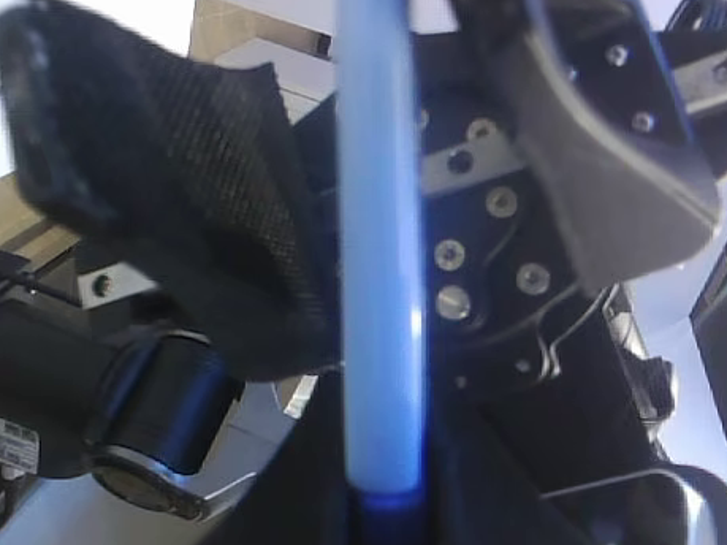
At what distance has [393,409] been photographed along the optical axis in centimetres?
8.3

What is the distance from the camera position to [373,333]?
8.2 cm

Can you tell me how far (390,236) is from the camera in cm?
8.0

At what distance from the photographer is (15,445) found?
0.48 metres

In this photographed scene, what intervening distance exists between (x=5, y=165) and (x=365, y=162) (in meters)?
0.48

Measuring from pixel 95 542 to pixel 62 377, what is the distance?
203.0 cm

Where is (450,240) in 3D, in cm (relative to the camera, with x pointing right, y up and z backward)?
(1.8, 0.7, -15.8)

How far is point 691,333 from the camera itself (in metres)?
3.72

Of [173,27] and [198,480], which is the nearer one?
[198,480]

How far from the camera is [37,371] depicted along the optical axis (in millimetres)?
456

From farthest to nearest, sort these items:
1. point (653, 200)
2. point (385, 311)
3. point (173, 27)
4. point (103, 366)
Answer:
1. point (173, 27)
2. point (103, 366)
3. point (653, 200)
4. point (385, 311)

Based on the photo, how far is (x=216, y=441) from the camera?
0.50m

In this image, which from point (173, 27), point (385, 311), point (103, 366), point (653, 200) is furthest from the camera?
point (173, 27)

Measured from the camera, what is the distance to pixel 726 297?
3632 millimetres

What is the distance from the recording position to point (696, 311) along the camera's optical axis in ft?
12.49

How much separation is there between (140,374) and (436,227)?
1.164 feet

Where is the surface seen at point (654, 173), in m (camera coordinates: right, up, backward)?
(0.043, 0.014, -0.113)

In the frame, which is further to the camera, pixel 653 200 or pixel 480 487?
pixel 653 200

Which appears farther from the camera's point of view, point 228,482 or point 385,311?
point 228,482

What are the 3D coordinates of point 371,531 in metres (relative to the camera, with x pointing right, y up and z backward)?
(0.001, -0.028, -0.086)

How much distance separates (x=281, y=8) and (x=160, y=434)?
81.5 cm
